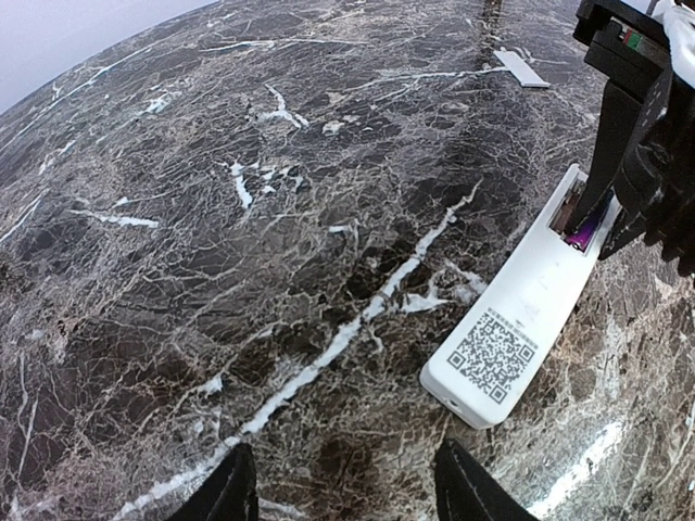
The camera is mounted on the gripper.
To get the QR code located at [493, 356] to the purple battery located at [586, 229], which way does it have to go in the frame: down or up?

up

Should the gripper translate right or left in the image frame to increase separation from the QR code located at [493, 356]?

left

Is the purple battery located at [586, 229] situated to the left of the gripper?

no

